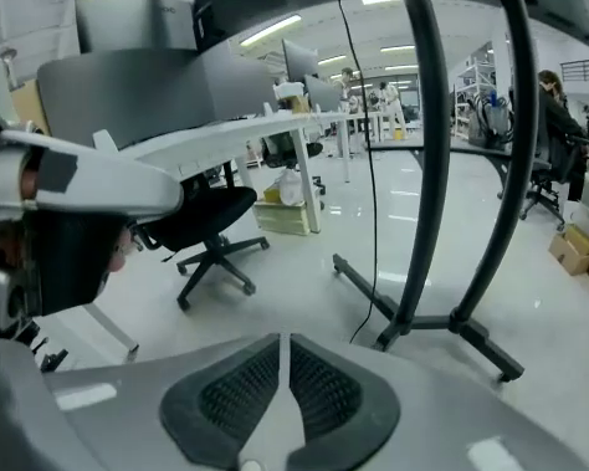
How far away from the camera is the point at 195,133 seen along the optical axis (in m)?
0.42

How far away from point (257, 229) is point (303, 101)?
96.5cm

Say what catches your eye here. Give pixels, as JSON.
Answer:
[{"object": "cable", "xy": [375, 241]}]

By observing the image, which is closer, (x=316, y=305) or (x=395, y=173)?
(x=316, y=305)

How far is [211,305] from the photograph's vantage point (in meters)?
0.87

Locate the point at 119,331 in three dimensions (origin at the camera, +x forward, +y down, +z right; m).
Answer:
(0.612, 0.445, -0.821)

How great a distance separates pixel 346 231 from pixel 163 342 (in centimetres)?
122.6

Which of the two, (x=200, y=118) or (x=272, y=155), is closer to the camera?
(x=200, y=118)

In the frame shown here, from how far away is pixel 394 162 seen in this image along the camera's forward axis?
2607 mm

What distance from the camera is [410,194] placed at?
5.134ft

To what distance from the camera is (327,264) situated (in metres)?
0.99

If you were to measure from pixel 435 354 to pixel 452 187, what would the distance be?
1821 mm

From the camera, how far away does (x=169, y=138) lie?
365 mm

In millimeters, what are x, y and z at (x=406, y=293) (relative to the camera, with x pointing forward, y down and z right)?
(460, 157, 310)

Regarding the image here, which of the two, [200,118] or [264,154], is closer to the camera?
[200,118]

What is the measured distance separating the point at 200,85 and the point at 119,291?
5.012 feet

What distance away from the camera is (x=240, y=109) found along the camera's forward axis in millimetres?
562

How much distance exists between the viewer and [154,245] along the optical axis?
2.468ft
